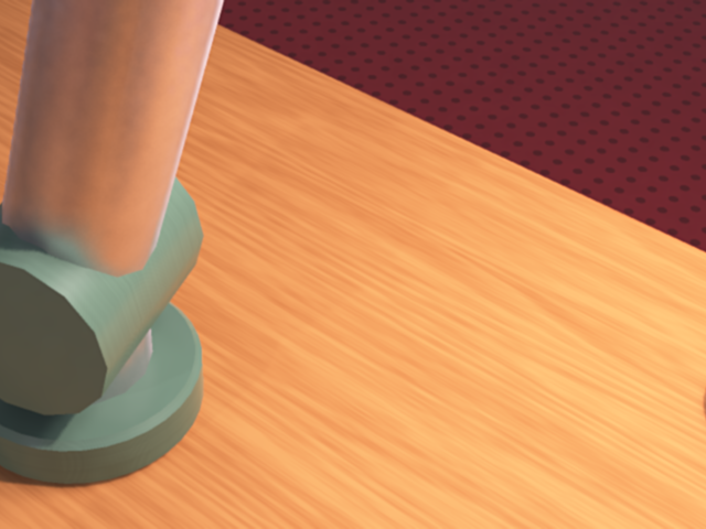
From the look of it, the point at (125, 300) is 0.66 m from the camera.
Looking through the camera, the point at (115, 353) is about 0.65 m away.
The point at (188, 289) and the point at (42, 126) differ in depth, and the closer of them is the point at (42, 126).
From the lens, the point at (632, 334) is about 0.83 m away.
Seen from the camera, the point at (213, 180) lies at a depth of 0.93 m.
